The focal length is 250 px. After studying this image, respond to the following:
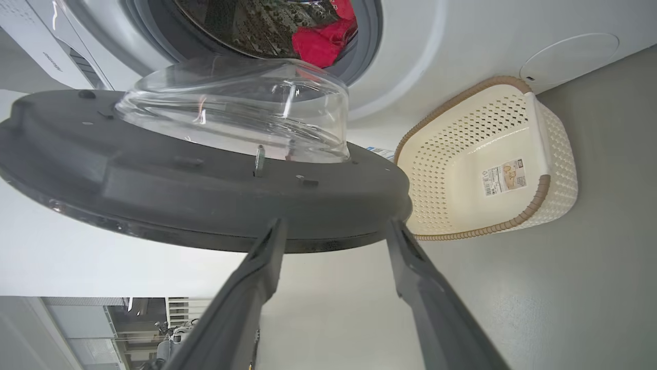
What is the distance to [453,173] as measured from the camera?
0.593 m

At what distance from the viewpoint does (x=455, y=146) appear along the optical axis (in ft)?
1.821

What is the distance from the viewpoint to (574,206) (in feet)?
1.231

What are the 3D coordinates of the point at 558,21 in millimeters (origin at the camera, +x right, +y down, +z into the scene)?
(268, -215, 272)

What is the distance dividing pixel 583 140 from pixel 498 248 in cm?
22.6

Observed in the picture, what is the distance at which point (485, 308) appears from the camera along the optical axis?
492 mm

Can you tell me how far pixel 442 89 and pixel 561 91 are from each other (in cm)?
20.0

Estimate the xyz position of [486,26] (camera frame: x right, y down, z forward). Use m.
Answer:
(0.190, -0.215, 0.289)

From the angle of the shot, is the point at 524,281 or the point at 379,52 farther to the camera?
the point at 524,281

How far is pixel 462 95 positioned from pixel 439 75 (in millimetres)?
69

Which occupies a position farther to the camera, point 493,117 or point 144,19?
point 493,117

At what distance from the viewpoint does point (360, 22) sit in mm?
314

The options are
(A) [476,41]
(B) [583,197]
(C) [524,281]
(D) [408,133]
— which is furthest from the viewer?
(D) [408,133]

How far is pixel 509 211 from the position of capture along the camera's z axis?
46.4 centimetres

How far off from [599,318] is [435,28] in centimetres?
45.4

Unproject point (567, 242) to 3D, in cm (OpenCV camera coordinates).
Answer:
(37.5, 5.6, 37.9)

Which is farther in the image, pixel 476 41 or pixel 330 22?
pixel 330 22

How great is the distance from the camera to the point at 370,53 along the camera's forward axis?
0.368 metres

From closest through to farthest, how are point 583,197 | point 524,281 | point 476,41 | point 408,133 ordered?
point 476,41 → point 583,197 → point 524,281 → point 408,133

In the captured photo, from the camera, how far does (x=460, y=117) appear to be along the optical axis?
18.48 inches

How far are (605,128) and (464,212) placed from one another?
267 mm

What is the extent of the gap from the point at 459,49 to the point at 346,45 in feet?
0.650

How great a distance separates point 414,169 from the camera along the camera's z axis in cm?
58.4
